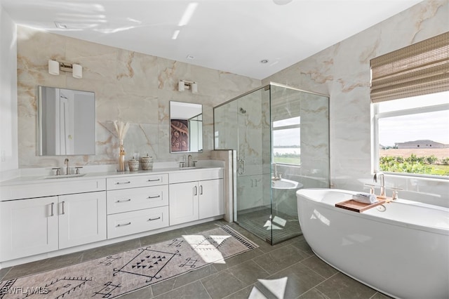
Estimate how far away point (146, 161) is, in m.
3.012
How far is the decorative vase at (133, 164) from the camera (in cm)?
289.5
